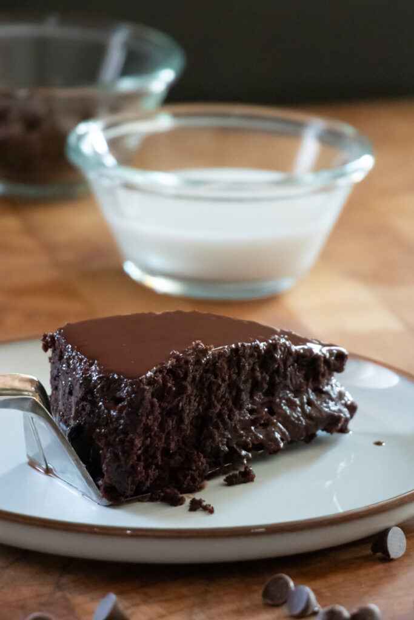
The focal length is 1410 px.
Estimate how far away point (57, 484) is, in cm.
42.3
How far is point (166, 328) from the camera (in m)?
0.453
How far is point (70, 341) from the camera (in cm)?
44.7
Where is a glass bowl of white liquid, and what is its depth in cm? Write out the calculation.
Pixel: (218, 194)
Opposite edges: (94, 191), (347, 196)
Apparent size = sqrt((347 - 94)^2 + (196 - 191)^2) = 253 px
Actual size: about 10.8 cm
Depth = focal length * actual size / apparent size = 1410 * 10.8 / 253 = 60.2 cm
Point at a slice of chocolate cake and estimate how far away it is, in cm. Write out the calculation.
Pixel: (186, 395)
Opposite edges: (53, 403), (343, 388)
Apparent size = sqrt((343 - 53)^2 + (403 - 388)^2) = 290 px
Actual size: about 9.2 cm
Depth = focal length * actual size / apparent size = 1410 * 9.2 / 290 = 44.7 cm
